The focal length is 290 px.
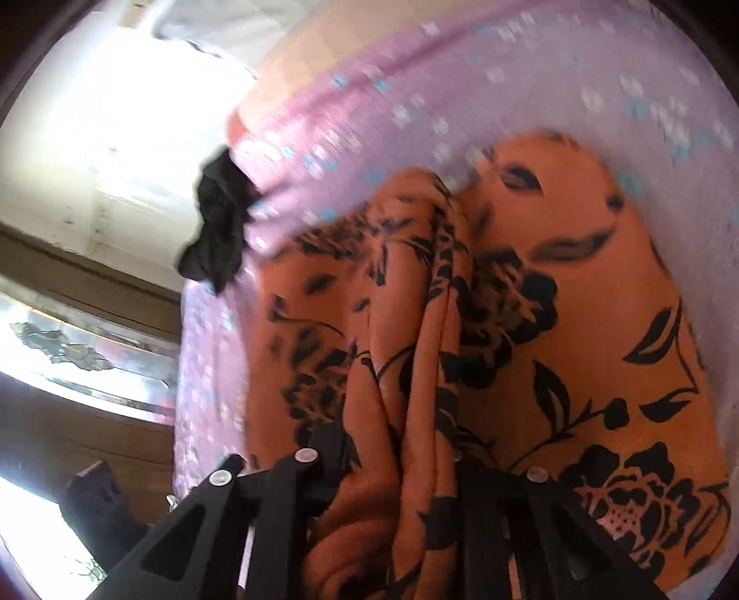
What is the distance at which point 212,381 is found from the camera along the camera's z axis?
437 mm

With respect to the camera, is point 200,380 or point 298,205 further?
point 200,380

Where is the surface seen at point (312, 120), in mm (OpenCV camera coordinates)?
(-107, -356, 391)

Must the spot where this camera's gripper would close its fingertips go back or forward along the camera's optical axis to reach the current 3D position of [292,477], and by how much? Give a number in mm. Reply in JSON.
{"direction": "back", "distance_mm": 58}

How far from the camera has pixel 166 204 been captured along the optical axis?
2.514 ft

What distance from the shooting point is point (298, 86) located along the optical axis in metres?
0.339

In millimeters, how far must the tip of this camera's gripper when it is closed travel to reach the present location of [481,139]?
220

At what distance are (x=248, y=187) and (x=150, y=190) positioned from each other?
59.0 centimetres

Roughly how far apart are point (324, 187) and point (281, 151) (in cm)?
20.0

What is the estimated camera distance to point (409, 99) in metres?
0.281

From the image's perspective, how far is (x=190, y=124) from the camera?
1.759ft

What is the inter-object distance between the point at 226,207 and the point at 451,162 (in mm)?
512

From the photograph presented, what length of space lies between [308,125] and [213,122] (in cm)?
44.7

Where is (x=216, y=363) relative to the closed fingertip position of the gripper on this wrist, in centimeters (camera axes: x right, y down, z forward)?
(-27.8, 3.1, 31.2)

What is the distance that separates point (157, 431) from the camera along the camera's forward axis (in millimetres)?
783

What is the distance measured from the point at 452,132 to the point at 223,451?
48.2 centimetres

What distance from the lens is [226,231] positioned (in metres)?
0.508

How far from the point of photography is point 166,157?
60.3 cm

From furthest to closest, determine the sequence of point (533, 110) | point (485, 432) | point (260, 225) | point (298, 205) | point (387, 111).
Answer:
point (260, 225) → point (298, 205) → point (387, 111) → point (533, 110) → point (485, 432)

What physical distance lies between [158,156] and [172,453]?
41.51 inches

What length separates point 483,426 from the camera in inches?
4.68

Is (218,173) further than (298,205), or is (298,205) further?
(218,173)

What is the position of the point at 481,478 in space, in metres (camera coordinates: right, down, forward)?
(0.032, 0.047, 0.073)

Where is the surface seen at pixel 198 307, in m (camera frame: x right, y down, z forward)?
(-0.467, -0.046, 0.649)

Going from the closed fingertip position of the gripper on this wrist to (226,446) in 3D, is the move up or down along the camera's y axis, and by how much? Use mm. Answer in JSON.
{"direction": "down", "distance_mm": 135}

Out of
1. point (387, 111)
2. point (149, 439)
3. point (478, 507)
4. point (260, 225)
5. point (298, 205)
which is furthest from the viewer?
point (149, 439)

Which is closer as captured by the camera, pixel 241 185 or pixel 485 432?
pixel 485 432
